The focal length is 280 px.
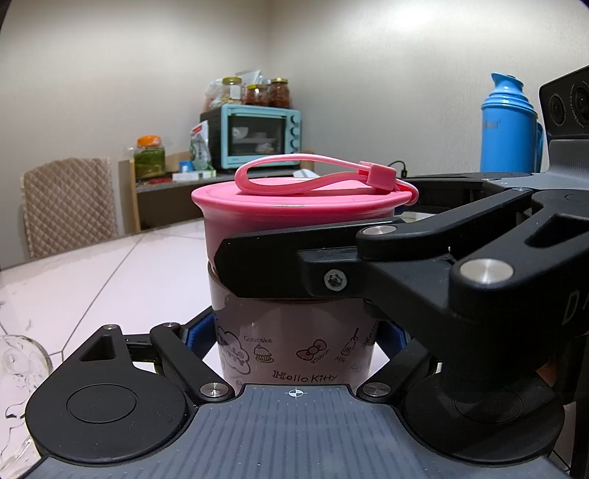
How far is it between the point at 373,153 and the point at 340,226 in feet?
3.657

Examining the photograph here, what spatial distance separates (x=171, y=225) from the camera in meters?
0.572

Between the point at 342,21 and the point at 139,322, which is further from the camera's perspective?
the point at 342,21

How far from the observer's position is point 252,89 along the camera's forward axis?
1.131 metres

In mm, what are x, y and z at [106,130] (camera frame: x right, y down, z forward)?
(-847, -500, 938)

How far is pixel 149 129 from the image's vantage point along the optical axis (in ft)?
3.546

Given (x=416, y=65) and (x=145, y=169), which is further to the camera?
(x=145, y=169)

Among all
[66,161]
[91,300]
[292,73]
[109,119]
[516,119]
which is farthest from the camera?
[292,73]

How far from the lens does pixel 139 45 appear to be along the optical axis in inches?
35.18

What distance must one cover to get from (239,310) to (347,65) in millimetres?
1287

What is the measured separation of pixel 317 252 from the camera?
0.245ft

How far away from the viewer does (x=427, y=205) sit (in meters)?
0.140

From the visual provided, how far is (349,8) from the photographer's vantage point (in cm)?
93.7

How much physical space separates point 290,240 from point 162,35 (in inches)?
58.99

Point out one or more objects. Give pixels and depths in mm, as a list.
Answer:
- white table (110, 280): 316 mm
- bottle (295, 343): 93 mm

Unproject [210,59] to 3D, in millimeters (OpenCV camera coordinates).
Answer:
(-453, -965, 1165)

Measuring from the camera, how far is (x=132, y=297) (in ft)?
0.921

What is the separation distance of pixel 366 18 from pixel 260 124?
724mm
